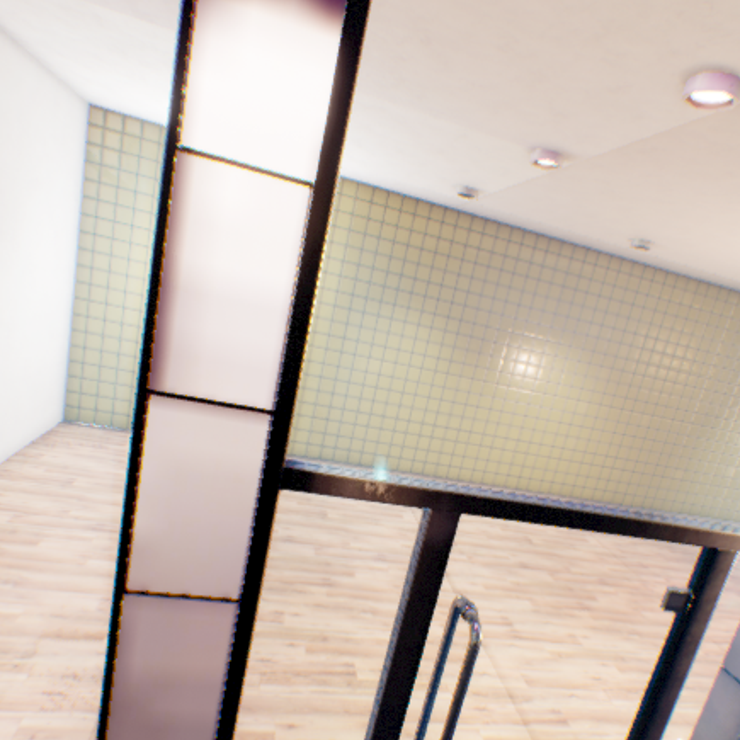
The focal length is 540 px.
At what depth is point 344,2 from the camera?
4.34 ft

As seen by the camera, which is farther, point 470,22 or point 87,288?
point 87,288

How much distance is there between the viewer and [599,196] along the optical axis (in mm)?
5854

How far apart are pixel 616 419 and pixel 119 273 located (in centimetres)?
869

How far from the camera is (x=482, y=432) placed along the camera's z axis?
31.4 feet

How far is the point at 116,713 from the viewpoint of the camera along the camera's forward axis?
1.52 m

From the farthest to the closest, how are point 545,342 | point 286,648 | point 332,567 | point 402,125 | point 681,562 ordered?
point 545,342, point 681,562, point 332,567, point 402,125, point 286,648

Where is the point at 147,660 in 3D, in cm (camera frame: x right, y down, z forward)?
(-64, 84, 151)

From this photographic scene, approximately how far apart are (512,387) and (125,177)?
265 inches

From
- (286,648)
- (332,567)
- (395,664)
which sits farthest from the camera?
(332,567)

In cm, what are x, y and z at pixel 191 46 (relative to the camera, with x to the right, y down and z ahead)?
(-38, -68, 129)

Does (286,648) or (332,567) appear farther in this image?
(332,567)

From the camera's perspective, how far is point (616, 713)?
4.18m

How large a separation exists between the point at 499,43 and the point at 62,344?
23.2ft

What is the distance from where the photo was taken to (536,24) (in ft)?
9.80

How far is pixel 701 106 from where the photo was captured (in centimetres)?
322

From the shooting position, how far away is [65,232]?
7.64m

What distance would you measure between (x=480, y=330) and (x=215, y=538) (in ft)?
26.9

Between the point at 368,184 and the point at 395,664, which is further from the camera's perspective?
the point at 368,184

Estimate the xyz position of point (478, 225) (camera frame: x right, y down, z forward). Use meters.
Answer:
(1.76, -2.25, 8.96)

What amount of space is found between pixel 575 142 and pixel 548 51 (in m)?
1.41

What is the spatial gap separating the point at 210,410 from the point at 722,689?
9.93 feet

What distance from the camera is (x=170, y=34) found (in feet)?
14.9
